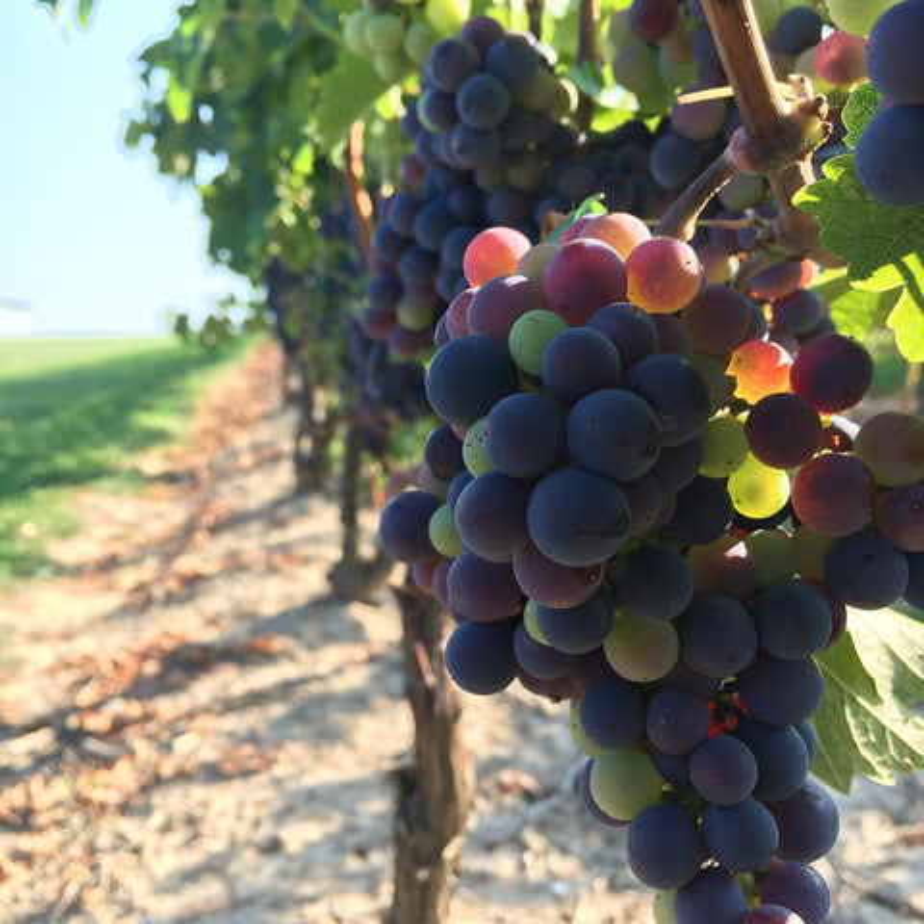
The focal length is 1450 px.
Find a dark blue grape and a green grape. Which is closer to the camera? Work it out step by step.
Dark blue grape: pixel (578, 516), depth ≈ 21.2 cm
Green grape: pixel (624, 782), depth ≈ 24.0 cm
Depths: 21.2 < 24.0
Answer: dark blue grape
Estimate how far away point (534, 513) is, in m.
0.22
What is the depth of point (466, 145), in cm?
30.1
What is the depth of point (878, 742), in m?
0.26
